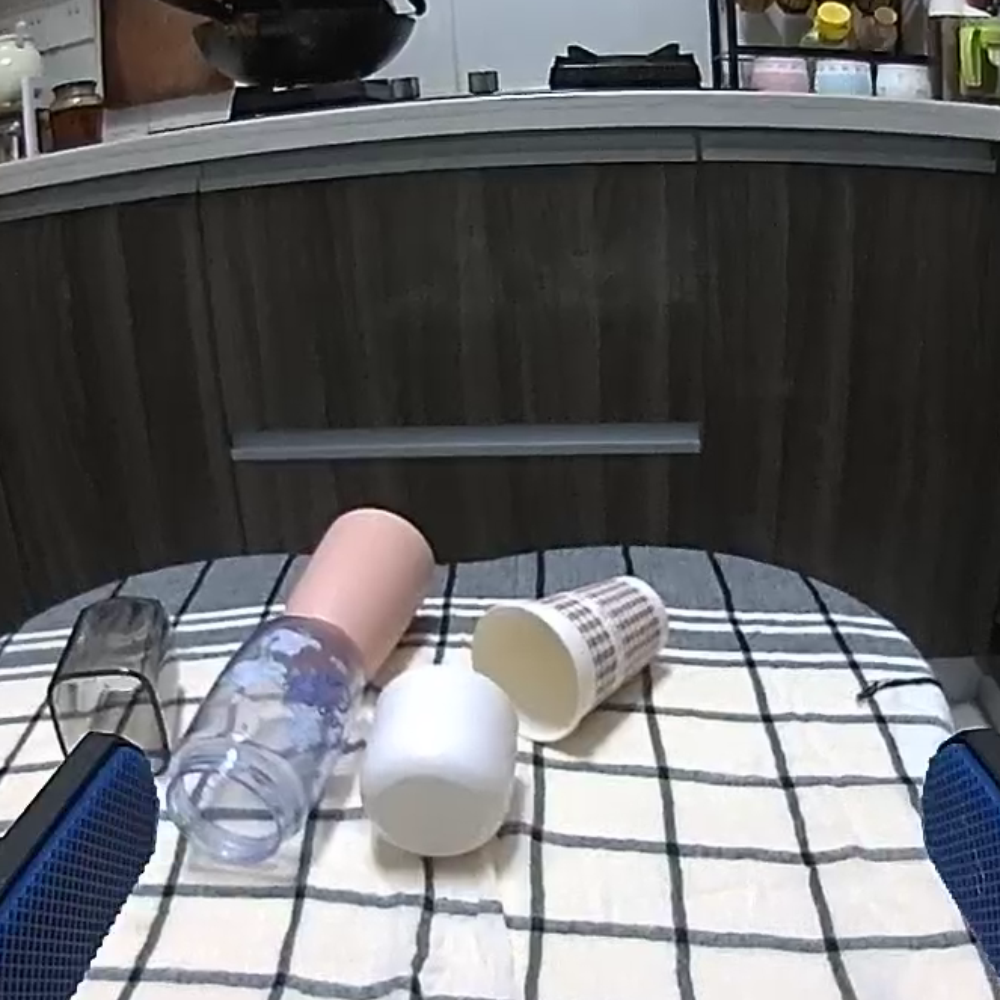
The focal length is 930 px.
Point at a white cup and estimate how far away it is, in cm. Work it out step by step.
Position in the image: (436, 774)
Opposite edges: (362, 760), (515, 760)
Span in pixels = 515 - 362 = 153 px
True span ≈ 6.4 cm
Depth = focal length × true span / span in pixels = 930 × 6.4 / 153 = 38.9 cm
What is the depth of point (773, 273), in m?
1.020
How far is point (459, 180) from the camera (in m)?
1.009
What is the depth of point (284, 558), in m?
0.678
